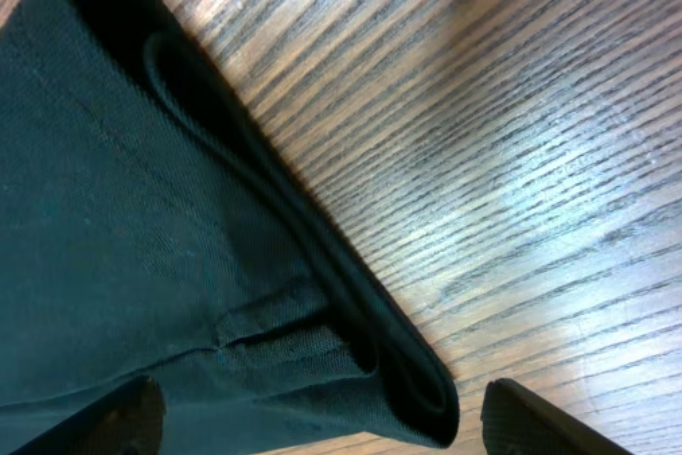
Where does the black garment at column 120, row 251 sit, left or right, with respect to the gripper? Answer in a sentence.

With respect to the fingers, the black garment at column 120, row 251 is located on the left.

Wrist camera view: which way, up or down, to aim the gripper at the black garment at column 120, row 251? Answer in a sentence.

For the fingers to point right at the black garment at column 120, row 251, the wrist-cam view says move up.

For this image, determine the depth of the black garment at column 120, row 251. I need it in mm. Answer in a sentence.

The black garment at column 120, row 251 sits 139 mm from the camera.

